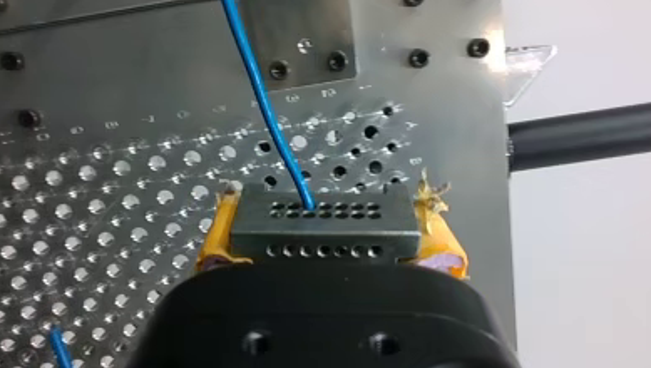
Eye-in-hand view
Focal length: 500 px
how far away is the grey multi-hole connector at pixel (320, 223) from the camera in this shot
Somewhere near 11.3 centimetres.
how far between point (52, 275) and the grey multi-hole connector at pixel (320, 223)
Straight line: 26.0 centimetres.
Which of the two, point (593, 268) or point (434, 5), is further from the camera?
Probably point (593, 268).
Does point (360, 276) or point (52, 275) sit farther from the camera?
Farther: point (52, 275)
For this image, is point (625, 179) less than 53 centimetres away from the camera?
yes
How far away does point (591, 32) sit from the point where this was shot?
Approximately 29.4 centimetres.
